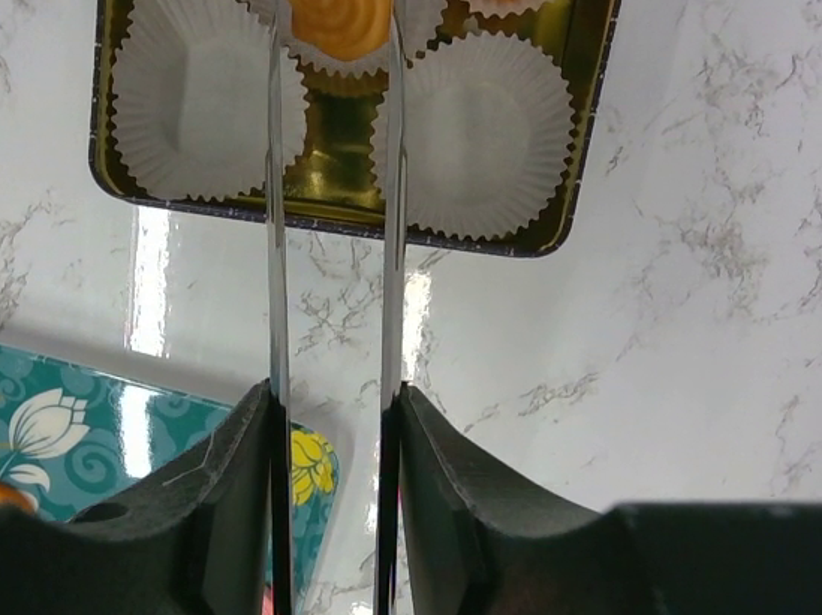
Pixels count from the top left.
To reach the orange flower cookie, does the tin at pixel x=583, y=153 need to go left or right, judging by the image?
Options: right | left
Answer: left
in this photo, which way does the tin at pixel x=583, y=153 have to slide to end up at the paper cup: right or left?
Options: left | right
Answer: left
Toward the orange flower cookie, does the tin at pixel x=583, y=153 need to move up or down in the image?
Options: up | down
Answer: up
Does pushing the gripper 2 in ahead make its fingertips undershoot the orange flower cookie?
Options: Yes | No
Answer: Yes
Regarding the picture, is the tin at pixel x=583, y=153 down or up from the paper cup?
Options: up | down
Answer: down
